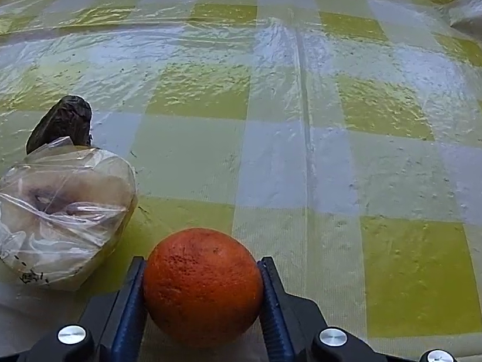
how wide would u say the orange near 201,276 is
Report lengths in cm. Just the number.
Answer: 3.4
